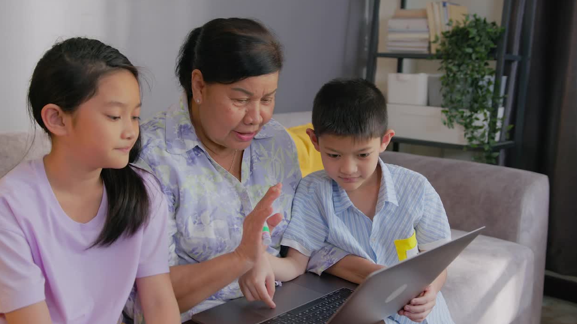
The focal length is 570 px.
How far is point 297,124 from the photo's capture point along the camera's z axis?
2267 mm

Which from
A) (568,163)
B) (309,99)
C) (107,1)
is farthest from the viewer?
(309,99)

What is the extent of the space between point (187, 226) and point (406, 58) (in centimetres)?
239

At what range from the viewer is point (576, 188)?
2.75m

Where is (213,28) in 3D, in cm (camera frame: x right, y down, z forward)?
(-16, -29, 124)

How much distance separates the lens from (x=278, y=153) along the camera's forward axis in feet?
4.79

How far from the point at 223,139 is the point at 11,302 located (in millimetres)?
538

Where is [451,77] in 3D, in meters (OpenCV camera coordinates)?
(0.84, -0.44, 2.95)

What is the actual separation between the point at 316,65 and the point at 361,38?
498mm

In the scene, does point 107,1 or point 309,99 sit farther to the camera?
point 309,99

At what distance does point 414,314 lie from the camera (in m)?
1.20

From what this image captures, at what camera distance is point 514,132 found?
303cm

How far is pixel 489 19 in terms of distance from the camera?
10.5 ft

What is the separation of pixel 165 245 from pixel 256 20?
0.57 m

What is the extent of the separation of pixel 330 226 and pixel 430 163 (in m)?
1.02

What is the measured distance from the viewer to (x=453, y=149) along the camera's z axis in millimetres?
3201

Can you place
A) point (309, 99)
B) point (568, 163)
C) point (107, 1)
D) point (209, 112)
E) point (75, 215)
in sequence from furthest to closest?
point (309, 99) > point (568, 163) > point (107, 1) > point (209, 112) > point (75, 215)

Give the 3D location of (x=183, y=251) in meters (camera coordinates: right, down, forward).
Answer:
(-0.23, 0.19, 1.25)

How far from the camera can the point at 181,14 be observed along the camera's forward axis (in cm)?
250

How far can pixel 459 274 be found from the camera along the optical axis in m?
1.73

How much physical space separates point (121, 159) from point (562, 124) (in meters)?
2.41

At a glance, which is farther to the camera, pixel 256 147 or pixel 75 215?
pixel 256 147

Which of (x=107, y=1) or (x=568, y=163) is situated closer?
(x=107, y=1)
